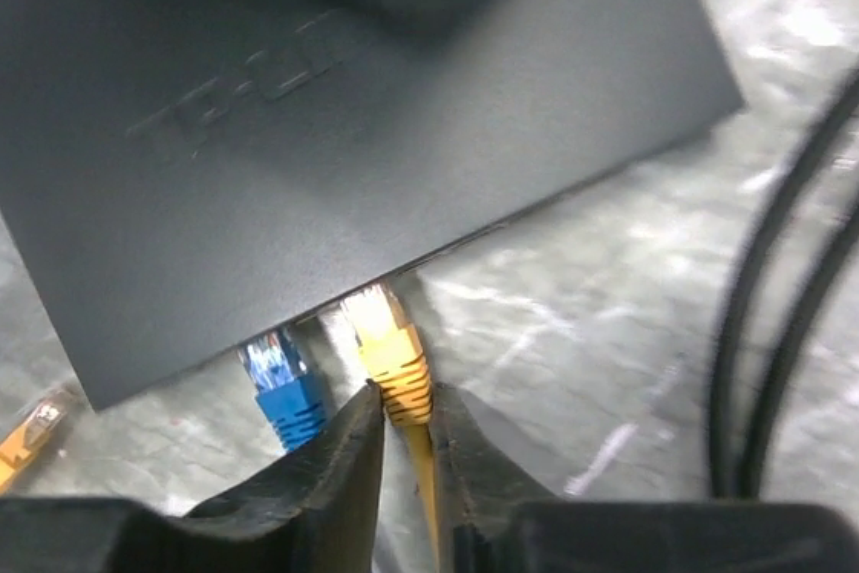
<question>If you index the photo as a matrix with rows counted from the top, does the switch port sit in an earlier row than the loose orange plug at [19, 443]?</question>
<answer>yes</answer>
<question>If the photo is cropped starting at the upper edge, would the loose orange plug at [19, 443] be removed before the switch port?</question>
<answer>no</answer>
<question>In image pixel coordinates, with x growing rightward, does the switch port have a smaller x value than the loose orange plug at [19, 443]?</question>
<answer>no</answer>
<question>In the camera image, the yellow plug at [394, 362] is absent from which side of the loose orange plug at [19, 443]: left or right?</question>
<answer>left</answer>
